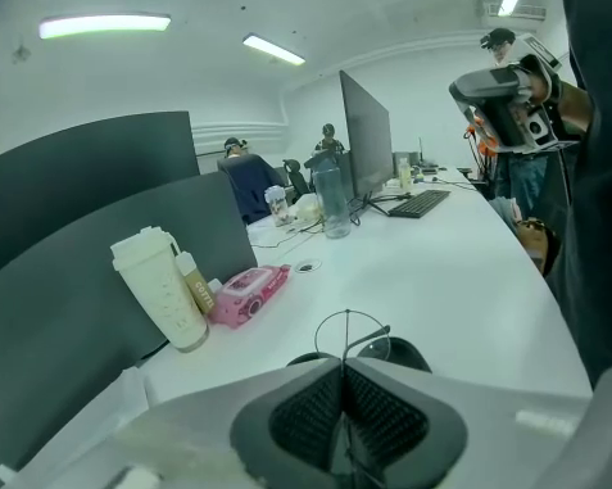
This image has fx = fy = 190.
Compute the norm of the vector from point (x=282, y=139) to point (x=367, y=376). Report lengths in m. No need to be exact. ~4.52 meters
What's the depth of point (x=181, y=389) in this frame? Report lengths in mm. ~215 millimeters
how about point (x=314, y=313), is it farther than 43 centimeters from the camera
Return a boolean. false
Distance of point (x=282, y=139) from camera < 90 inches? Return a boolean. false
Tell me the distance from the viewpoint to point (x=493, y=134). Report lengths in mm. ~158 millimeters
